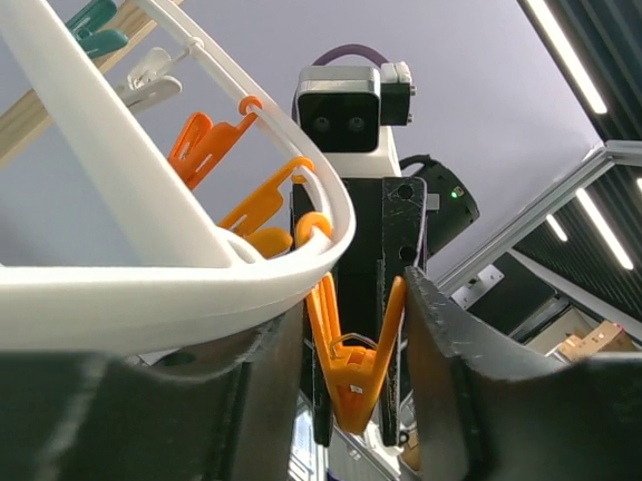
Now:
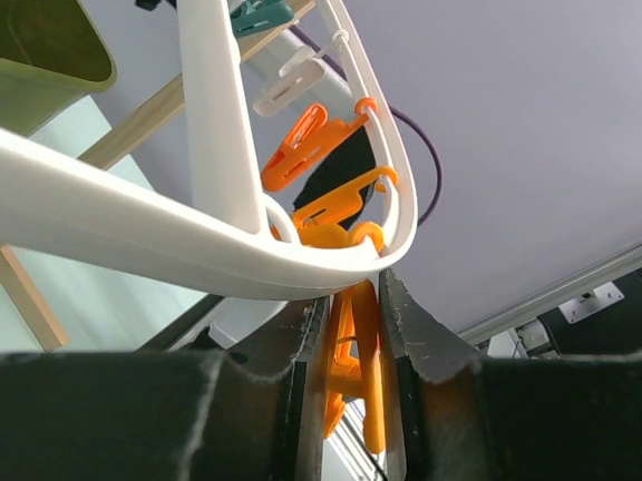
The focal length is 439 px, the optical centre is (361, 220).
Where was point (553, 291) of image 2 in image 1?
[444, 282]
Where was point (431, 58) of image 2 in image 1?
[288, 75]
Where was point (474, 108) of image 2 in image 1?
hidden
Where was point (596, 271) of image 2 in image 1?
[478, 256]
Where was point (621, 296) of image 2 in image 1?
[501, 276]
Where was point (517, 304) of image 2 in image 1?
hidden
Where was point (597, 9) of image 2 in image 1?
[434, 17]
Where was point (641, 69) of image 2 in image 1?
[481, 68]
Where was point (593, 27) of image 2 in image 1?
[433, 33]
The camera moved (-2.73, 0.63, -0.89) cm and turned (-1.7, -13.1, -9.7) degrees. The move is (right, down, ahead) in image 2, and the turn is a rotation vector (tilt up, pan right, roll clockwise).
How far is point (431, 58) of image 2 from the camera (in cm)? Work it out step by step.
Same point in image 1: (288, 75)
Lens distortion: small
Corrected for the turn = (288, 75) rotated by (1.7, 13.1, 9.7) degrees = (415, 59)
Disparity in x = 415 - 431 = -16 px
Pixels from centre = 415 - 361 = 54 px
Depth = (focal length * move right - pixels from centre * move ahead) / disparity = (439 * (-2.73) - 54 * (-0.89)) / (-16) = (-1198.47 - (-48.06)) / (-16) = -1150.41 / (-16) = 71.9 cm
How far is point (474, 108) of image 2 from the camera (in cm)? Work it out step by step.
Same point in image 1: hidden, so can't triangulate
Depth by eye ≈ 72.9 cm
